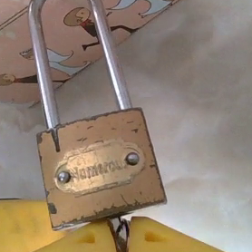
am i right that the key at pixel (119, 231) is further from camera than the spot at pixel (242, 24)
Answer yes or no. no
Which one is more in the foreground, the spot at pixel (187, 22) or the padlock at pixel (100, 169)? the padlock at pixel (100, 169)
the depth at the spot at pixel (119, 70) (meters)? 0.100m
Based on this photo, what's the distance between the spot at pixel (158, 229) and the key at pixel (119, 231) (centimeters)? 0.9cm
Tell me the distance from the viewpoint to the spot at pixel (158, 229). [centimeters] 8.5cm
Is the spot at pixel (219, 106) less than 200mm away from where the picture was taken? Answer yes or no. yes
